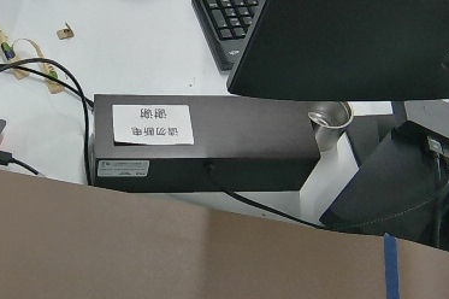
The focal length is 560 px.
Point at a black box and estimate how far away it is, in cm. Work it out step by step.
Location: (258, 146)
Edge pixels: (93, 144), (315, 144)
Apparent span = 315 - 93 = 222 px
Actual span ≈ 22.6 cm
Depth = focal length * actual span / apparent span = 560 * 22.6 / 222 = 57.0 cm
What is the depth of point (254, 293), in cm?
43.2
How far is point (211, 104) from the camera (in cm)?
58.5
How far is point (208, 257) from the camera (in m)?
0.445
